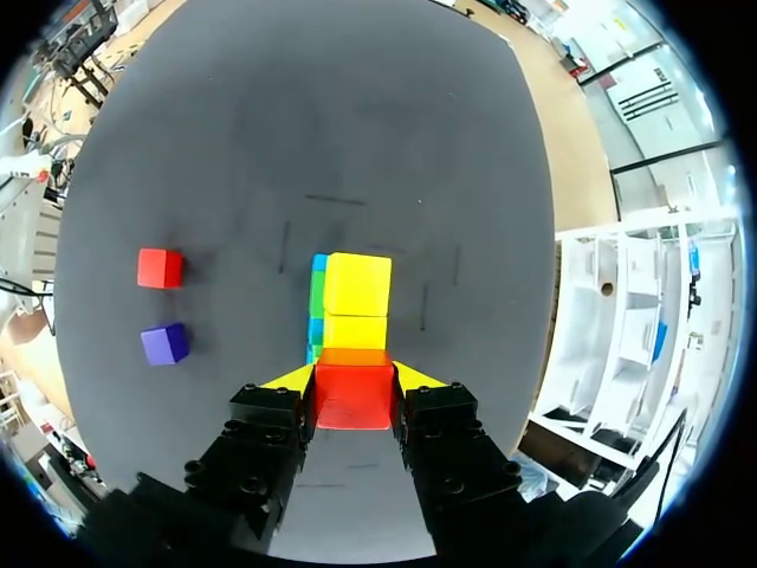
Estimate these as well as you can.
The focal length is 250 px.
Operator: Once the photo is flipped top to bottom, which side of the frame holds the red cube seen at (x=159, y=266), right or left?
Robot: left
Operator: Is the claim 'the red cube seen at (x=159, y=266) is not on the right side of the photo' correct?
Robot: yes
Operator: Does the yellow cube seen at (x=358, y=278) sit sideways between the small purple cube seen at (x=163, y=342) and the image's left edge?
Robot: no
Operator: Once the image is turned upside down by a half-turn rotation, is the yellow cube seen at (x=358, y=278) on the right or left of the small purple cube seen at (x=163, y=342)?
Robot: left
